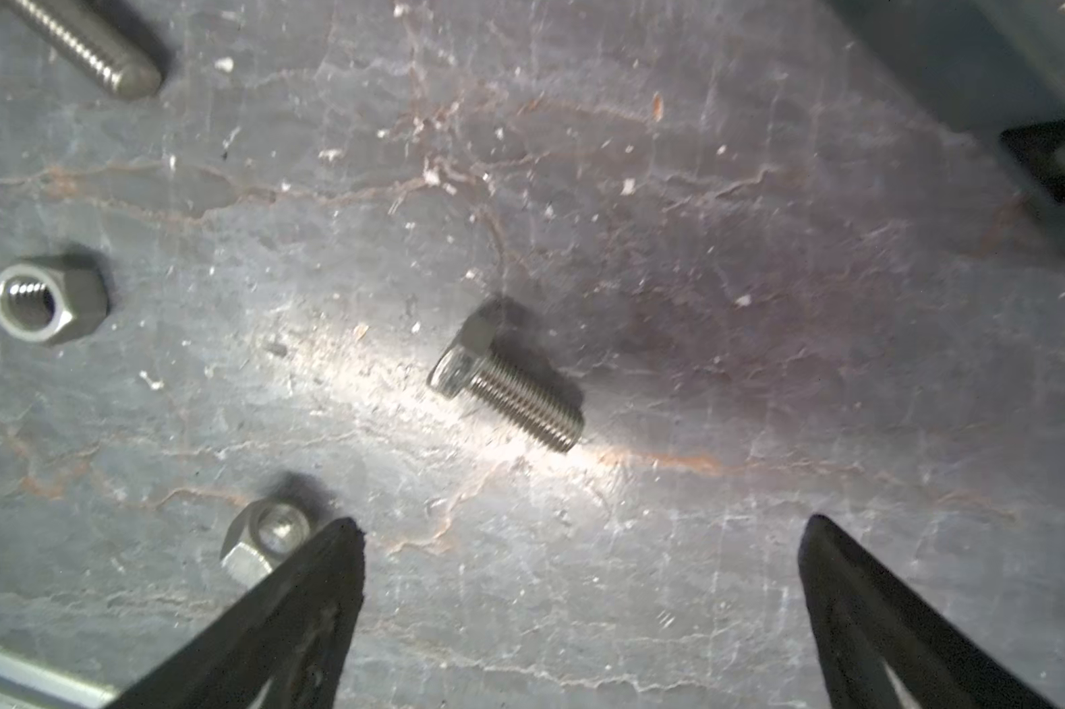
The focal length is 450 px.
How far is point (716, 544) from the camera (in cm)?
16.5
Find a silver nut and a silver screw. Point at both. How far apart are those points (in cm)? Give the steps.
Silver nut: at (46, 296), depth ≈ 14.5 cm
Silver screw: at (469, 369), depth ≈ 13.1 cm
Offset across the image ≈ 14.0 cm
Depth offset = 14.5 - 13.1 = 1.4 cm
Straight-line distance = √(offset across the image² + depth offset²) = √(14.0² + 1.4²) = 14.1 cm
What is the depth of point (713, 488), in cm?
16.2
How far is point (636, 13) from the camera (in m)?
0.142
